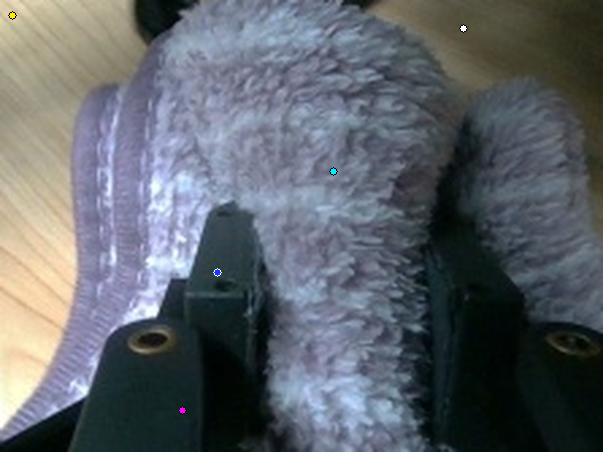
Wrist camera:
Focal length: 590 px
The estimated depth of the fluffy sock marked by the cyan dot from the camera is 90 mm.
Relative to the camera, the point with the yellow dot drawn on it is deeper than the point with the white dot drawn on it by 47 mm.
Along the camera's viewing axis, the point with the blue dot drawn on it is 79 mm out.
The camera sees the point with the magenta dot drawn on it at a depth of 59 mm.
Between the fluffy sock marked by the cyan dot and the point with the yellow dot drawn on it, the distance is 216 mm.
